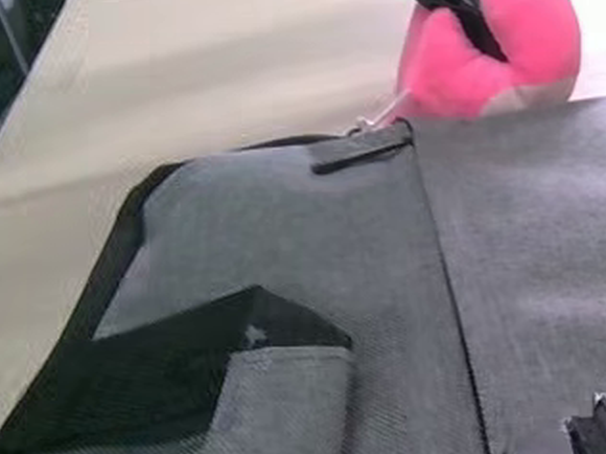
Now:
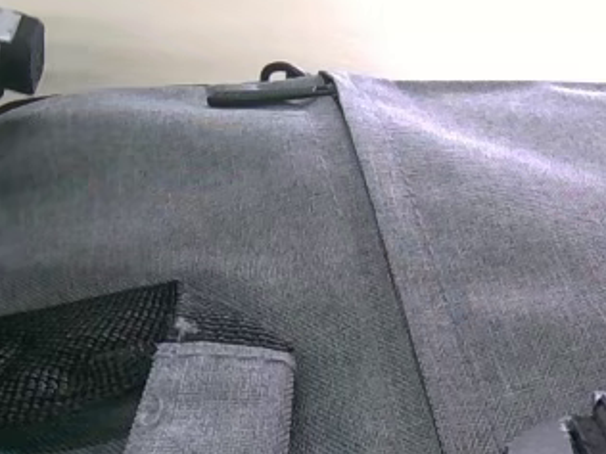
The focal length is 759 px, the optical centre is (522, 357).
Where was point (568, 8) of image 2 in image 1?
[602, 18]
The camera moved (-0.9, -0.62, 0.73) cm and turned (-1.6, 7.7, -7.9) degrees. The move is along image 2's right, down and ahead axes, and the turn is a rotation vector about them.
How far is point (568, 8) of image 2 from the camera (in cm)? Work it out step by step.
Match in image 1: (602, 18)
Lens distortion: small
Corrected for the turn = (602, 18) rotated by (1.6, -7.7, 7.9) degrees = (548, 3)
Shift in x = 548 − 568 = -20 px
Pixels from centre = 548 − 522 = 26 px
Depth = (focal length × move right − pixels from centre × move ahead) / shift = (759 × (-0.9) − 26 × 0.73) / (-20) = (-683.1 − 18.98) / (-20) = -702.08 / (-20) = 35.1 cm
